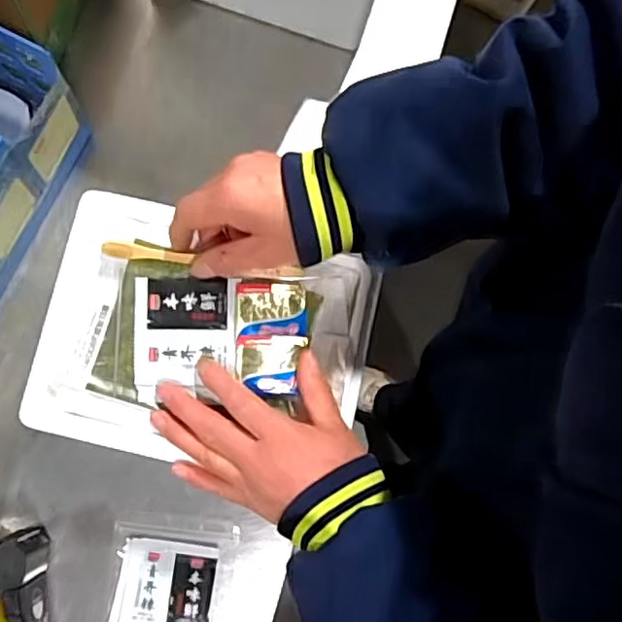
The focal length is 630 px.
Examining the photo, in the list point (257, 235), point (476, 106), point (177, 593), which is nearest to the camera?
point (476, 106)

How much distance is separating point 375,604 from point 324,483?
7.8cm

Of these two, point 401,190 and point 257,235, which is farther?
point 257,235

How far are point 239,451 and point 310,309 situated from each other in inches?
4.56

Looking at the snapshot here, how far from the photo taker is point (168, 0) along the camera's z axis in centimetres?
62.1

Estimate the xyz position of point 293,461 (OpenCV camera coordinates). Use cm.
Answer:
(-1.2, 9.4, 38.8)

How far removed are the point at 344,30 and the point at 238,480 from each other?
0.430 metres

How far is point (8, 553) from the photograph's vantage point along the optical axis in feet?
1.472

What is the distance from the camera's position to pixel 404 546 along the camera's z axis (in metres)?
0.347

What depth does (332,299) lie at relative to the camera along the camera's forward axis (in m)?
0.455

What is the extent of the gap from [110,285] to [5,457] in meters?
0.213

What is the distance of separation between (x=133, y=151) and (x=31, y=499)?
33.1cm

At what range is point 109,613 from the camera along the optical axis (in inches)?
19.74

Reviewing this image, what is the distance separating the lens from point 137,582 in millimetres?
503

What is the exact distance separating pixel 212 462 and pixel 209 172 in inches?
11.76

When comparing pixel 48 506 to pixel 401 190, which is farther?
pixel 48 506

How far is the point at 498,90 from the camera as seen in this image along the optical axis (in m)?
0.339

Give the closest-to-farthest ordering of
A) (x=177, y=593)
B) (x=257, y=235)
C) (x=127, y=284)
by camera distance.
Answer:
(x=257, y=235)
(x=127, y=284)
(x=177, y=593)

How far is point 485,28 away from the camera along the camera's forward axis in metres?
1.496

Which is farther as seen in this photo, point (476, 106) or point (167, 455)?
point (167, 455)

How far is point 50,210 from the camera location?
565 mm

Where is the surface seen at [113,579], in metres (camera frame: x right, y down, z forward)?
(-0.169, 0.230, 0.509)

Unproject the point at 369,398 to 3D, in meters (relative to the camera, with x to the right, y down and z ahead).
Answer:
(0.111, 0.175, 1.254)
